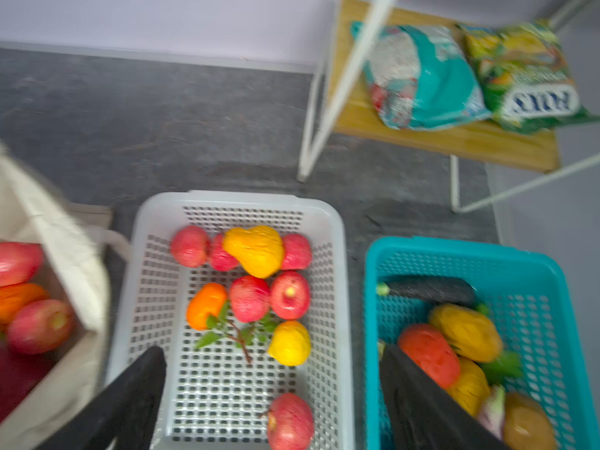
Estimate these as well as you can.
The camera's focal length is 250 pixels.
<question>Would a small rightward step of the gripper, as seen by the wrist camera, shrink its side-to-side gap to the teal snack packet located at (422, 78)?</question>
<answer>yes</answer>
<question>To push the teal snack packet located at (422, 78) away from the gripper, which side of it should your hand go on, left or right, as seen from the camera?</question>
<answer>left</answer>
